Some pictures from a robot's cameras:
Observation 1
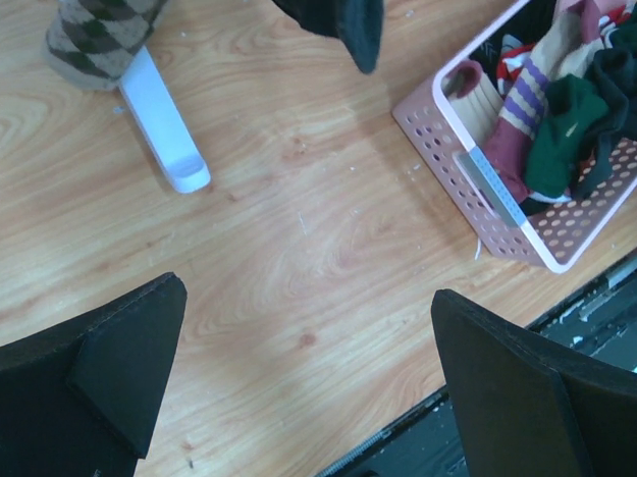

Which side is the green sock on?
right
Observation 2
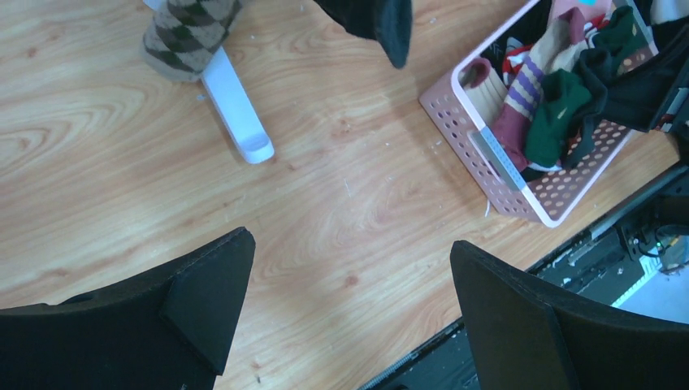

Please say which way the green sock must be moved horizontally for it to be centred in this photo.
left
